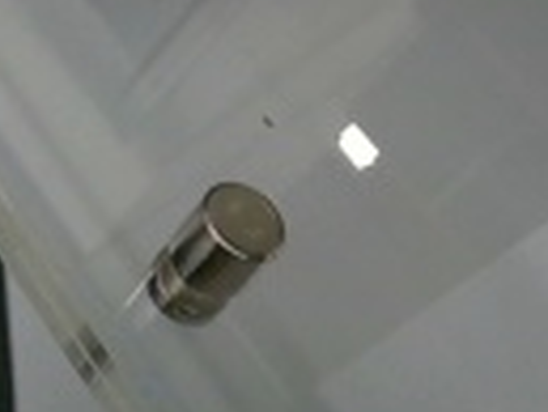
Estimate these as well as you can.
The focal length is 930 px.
the surface at (380, 104) depth estimate: 16.6 cm
depth reading for the surface at (414, 269): 15.0 cm
measured distance the surface at (414, 269) to the surface at (469, 320): 1.2 cm
distance from the surface at (380, 104) to the surface at (363, 401): 5.7 cm
depth reading for the surface at (363, 401): 13.4 cm
spatial distance the surface at (159, 278) to the surface at (490, 290): 5.5 cm
